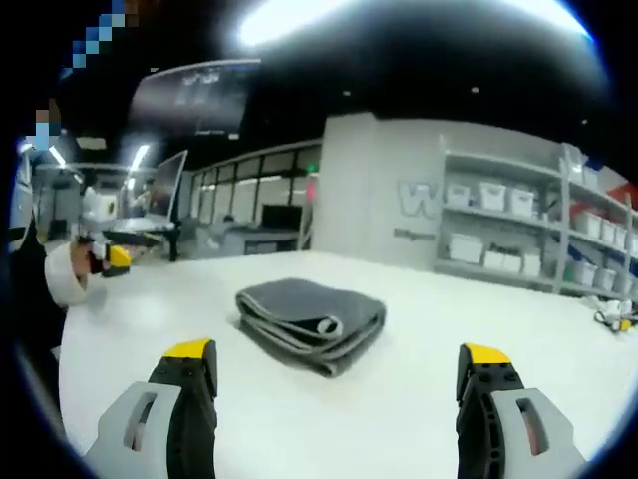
- From where this photo was taken, how far away is the white tabletop located at (399, 419)? Use feet. Return JSON.
- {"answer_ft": 0.5}
- Measure the dark grey folded cloth towel located at (310, 323) to the white tabletop located at (399, 419), straight line. Use feet. Return JSON.
- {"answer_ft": 0.5}
- Of the surface at (312, 146) and the dark grey folded cloth towel located at (310, 323), is the latter farther from the camera? Return JSON.
- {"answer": false}
- Tell me if the surface at (351, 123) is farther away than the surface at (235, 225). Return JSON.
- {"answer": true}
- Would you say the surface at (305, 181) is behind the surface at (366, 265), depth-wise, from the camera's view? Return JSON.
- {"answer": true}
- How far apart, point to point, are the surface at (305, 181) and the surface at (312, 146)? Use feet. Return JSON.
- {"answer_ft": 2.3}
- Which is nearest the camera out of the surface at (197, 253) and the surface at (261, 400)? Return JSON.
- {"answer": "surface at (261, 400)"}
